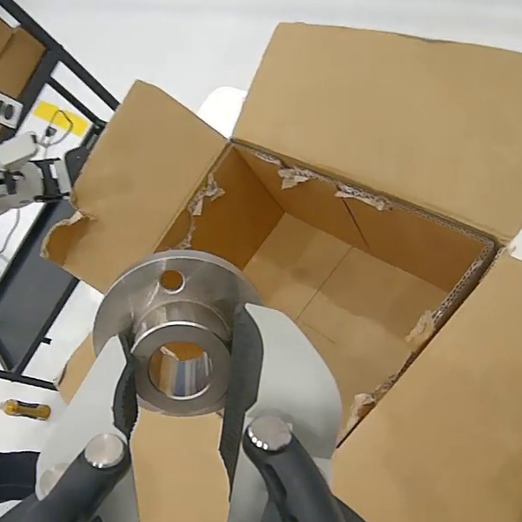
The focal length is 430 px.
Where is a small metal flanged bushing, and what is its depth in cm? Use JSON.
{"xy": [175, 305], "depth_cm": 12.5}
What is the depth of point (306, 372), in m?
0.093
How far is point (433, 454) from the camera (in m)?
0.282
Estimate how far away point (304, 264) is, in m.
0.567
